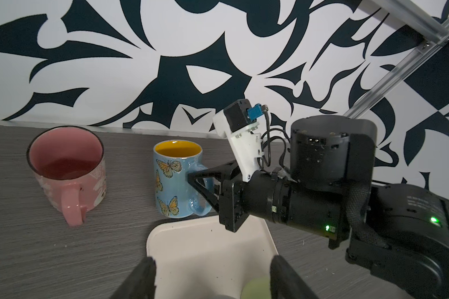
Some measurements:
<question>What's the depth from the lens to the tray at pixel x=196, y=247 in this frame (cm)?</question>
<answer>37.0 centimetres, roughly.</answer>
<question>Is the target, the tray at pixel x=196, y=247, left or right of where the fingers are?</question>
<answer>left</answer>
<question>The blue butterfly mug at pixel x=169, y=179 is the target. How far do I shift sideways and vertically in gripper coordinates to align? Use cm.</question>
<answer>Shift 6.1 centimetres left and 7.1 centimetres down.</answer>
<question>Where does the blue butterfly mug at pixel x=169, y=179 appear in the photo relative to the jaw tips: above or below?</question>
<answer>In the photo, the blue butterfly mug at pixel x=169, y=179 is above the jaw tips.</answer>
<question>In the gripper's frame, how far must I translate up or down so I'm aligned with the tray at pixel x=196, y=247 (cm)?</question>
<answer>The gripper should go 22.0 centimetres down.</answer>
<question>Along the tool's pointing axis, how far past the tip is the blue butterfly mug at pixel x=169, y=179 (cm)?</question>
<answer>Still 18.9 centimetres.</answer>
